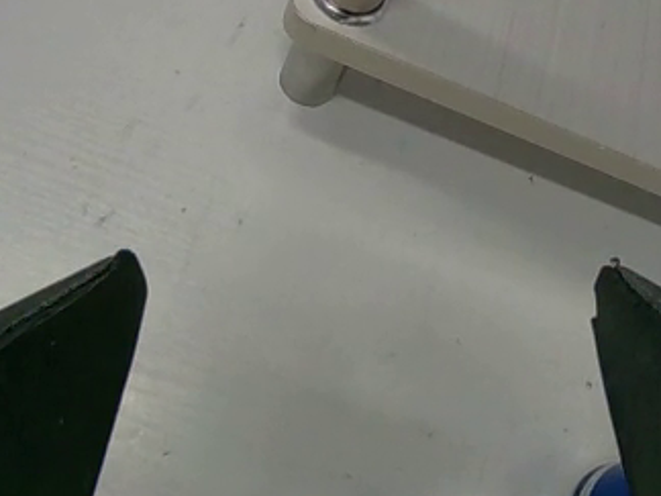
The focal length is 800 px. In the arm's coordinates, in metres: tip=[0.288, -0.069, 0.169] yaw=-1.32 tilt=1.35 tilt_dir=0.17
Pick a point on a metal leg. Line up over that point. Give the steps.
Metal leg: at (311, 78)
Spot straight below the gripper: (220, 417)
Gap right in the picture ≈ 0.018 m
Gap up in the picture ≈ 0.133 m
Picture right, in the arm's axes = (cos(yaw), sin(yaw)) = (cos(-1.32), sin(-1.32)) = (0.248, -0.969)
Picture up, in the arm's axes = (-sin(yaw), cos(yaw)) = (0.969, 0.248)
Move = gap right * picture right + gap up * picture up = 0.018 * (0.248, -0.969) + 0.133 * (0.969, 0.248) = (0.133, 0.016) m
Goal = tip + move = (0.288, -0.069) + (0.133, 0.016) = (0.421, -0.053) m
Length of the move = sqrt(0.133^2 + 0.016^2) = 0.134 m
Lined up to begin with (within 0.02 m)? 0.134 >= 0.02, so no
